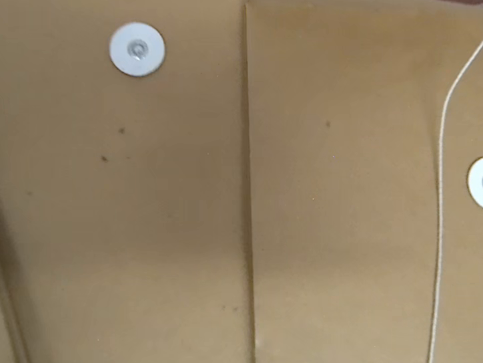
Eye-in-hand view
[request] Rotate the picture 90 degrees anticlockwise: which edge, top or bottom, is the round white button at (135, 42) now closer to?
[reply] bottom
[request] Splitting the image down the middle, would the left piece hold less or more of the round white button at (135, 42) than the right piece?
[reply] more
